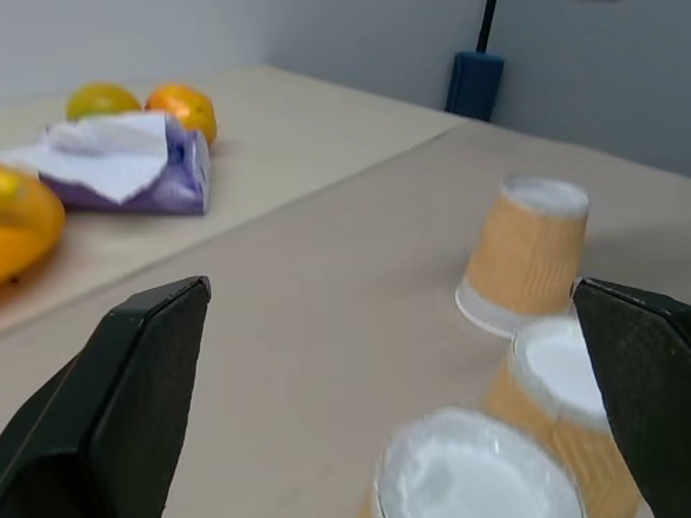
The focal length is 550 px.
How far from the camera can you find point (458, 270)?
0.391 m

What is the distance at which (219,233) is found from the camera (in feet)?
1.326

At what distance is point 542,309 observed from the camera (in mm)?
324

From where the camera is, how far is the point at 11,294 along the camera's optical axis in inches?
12.29

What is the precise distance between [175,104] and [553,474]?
470mm

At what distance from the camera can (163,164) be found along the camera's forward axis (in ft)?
1.275

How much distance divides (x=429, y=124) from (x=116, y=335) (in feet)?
2.260

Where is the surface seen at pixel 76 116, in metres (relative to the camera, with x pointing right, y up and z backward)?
(-0.245, 0.130, -0.489)

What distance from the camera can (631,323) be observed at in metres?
0.084

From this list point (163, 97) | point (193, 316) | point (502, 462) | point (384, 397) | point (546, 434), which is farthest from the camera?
point (163, 97)

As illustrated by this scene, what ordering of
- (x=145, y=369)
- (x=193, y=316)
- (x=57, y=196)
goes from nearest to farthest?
(x=145, y=369) < (x=193, y=316) < (x=57, y=196)

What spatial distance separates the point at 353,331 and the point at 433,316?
0.056m

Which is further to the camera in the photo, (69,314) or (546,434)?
(69,314)

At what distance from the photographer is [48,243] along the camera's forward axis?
32.1cm

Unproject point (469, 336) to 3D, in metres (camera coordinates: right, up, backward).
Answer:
(0.074, -0.047, -0.325)

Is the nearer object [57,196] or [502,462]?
[502,462]

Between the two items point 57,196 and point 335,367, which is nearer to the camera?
point 335,367

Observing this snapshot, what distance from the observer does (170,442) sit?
3.18 inches

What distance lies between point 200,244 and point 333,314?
0.394 feet

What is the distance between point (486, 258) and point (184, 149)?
25.1 cm

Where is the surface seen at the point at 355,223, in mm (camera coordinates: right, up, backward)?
(8, 29, -442)

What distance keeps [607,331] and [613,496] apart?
0.350 feet

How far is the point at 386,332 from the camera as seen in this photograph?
1.046ft
